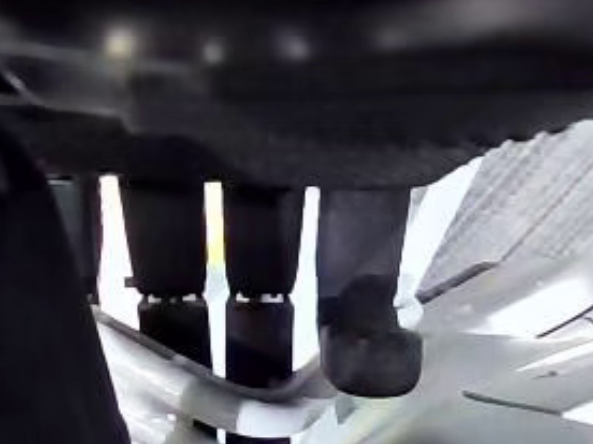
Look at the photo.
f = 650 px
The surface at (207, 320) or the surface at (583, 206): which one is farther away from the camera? The surface at (583, 206)
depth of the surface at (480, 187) Approx. 645 mm
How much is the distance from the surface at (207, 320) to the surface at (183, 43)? Approx. 91 mm
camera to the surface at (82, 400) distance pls Approx. 60 mm
